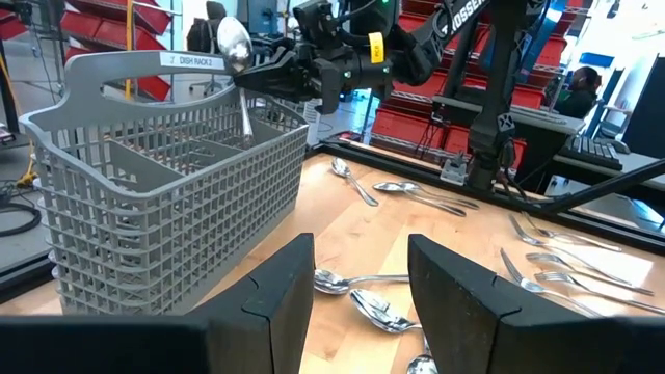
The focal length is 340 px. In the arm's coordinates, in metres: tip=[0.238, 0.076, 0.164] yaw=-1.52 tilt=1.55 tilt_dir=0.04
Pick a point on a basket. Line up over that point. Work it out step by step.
Basket: at (167, 201)
Spot straight below the gripper: below the picture
Gap right in the picture ≈ -0.117 m
Gap up in the picture ≈ 0.114 m
Picture right, in the arm's axes = (cos(yaw), sin(yaw)) = (cos(-1.52), sin(-1.52)) = (0.051, -0.999)
Picture up, in the arm's axes = (-sin(yaw), cos(yaw)) = (0.999, 0.051)
Move = gap right × picture right + gap up × picture up = -0.117 × (0.051, -0.999) + 0.114 × (0.999, 0.051) = (0.108, 0.123) m
Goal = tip + move = (0.238, 0.076) + (0.108, 0.123) = (0.346, 0.199) m
Distance to move = √(0.108² + 0.123²) = 0.164 m
Lined up already (within 0.02 m)? 0.164 ≥ 0.02, so no
